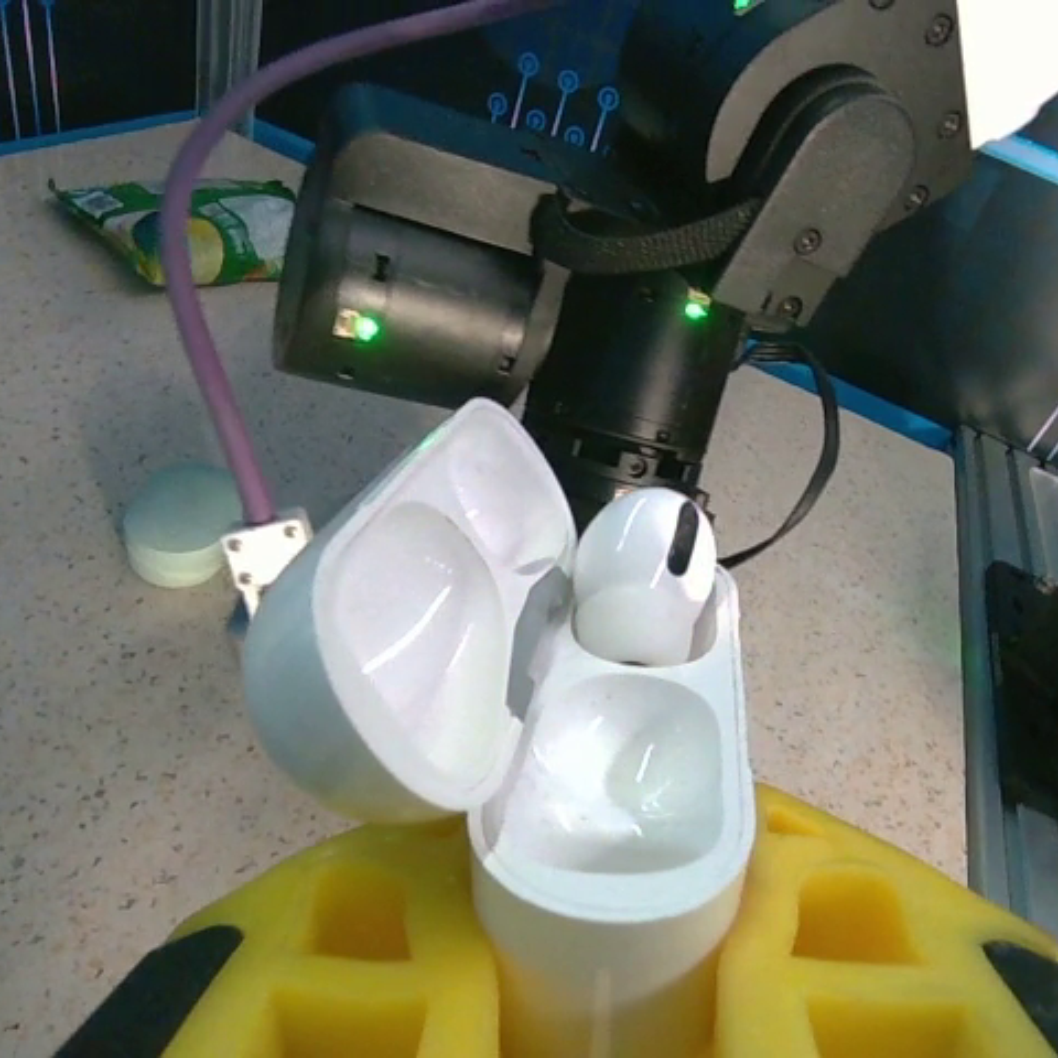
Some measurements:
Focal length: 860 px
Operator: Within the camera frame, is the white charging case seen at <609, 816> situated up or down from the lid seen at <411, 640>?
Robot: down
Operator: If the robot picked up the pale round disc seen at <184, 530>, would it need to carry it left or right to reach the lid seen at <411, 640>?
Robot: right
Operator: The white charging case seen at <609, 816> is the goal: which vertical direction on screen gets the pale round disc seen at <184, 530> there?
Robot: down
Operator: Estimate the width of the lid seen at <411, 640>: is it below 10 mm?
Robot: No
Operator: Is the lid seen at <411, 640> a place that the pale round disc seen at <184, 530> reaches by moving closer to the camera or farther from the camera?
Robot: closer
